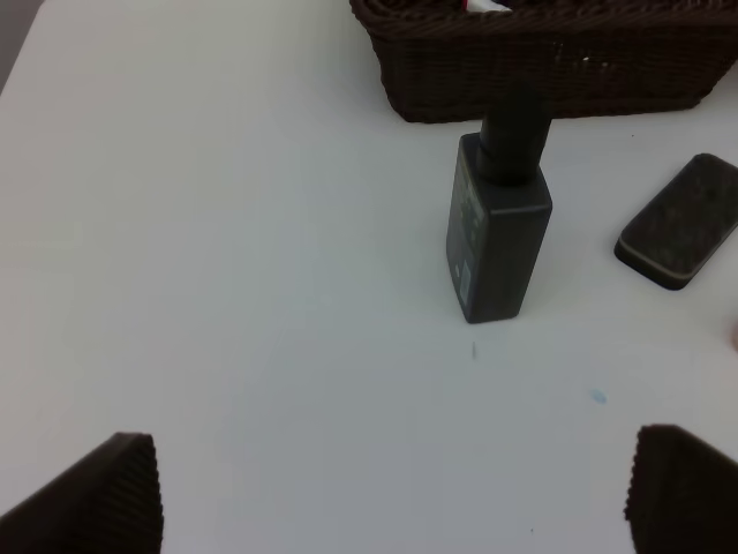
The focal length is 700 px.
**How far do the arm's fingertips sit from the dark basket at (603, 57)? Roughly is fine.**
roughly 41 cm

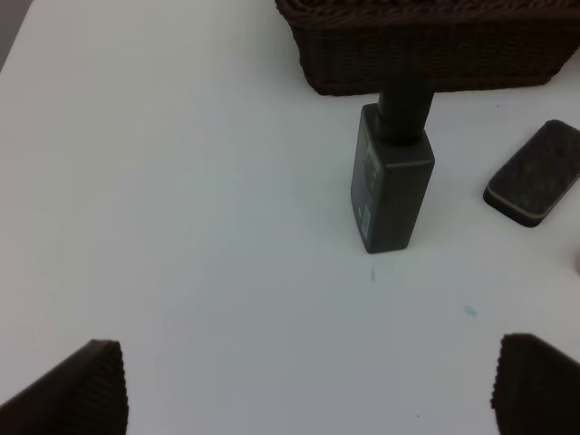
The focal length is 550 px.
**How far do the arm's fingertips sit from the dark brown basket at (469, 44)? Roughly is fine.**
roughly 41 cm

